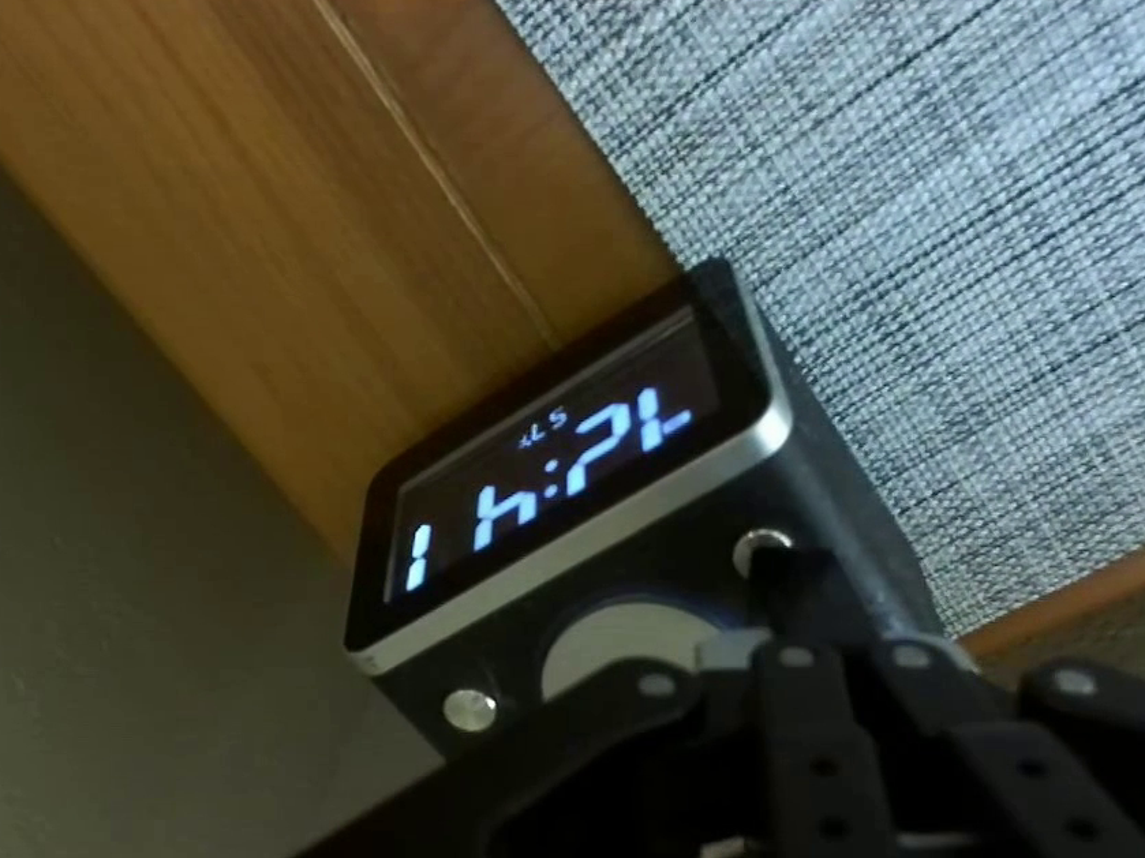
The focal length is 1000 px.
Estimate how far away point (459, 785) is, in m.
0.10
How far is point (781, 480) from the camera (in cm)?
17.3
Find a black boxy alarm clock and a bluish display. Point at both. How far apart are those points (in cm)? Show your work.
Black boxy alarm clock: at (573, 517), depth ~ 18.6 cm
Bluish display: at (609, 418), depth ~ 20.1 cm
Gap in the image plane ~ 2.1 cm
Depth gap = 20.1 - 18.6 = 1.5 cm
Distance = sqrt(gap in the image plane**2 + depth gap**2) = sqrt(2.1**2 + 1.5**2) = 2.6 cm
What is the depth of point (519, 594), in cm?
18.7
